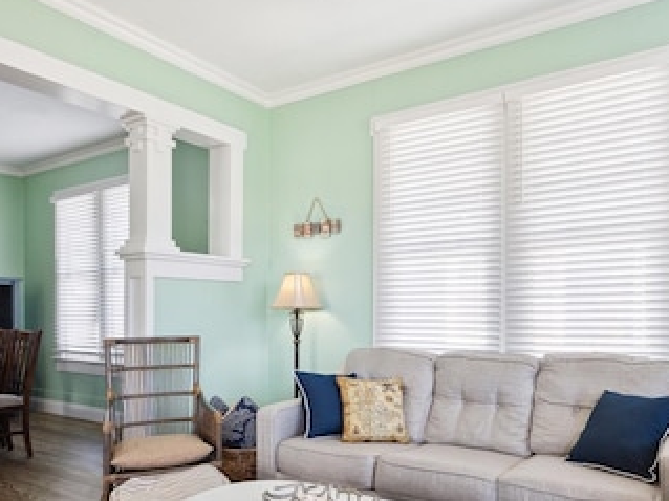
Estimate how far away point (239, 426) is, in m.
3.50
